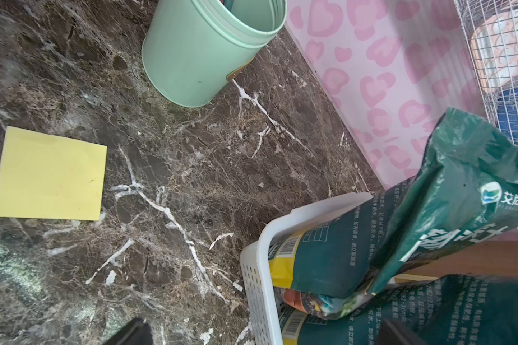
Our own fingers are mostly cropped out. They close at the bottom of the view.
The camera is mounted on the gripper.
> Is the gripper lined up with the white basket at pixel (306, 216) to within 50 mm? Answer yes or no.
No.
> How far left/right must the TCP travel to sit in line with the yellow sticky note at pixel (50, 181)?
Left 206 mm.
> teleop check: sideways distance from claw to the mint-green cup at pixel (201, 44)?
Left 61 mm.
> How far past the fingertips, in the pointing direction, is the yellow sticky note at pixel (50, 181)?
Approx. 151 mm.
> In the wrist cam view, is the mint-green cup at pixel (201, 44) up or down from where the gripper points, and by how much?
Up 104 mm.
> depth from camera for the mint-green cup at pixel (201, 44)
Approx. 234 mm.
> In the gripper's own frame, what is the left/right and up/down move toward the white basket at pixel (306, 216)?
Right 52 mm, down 68 mm.
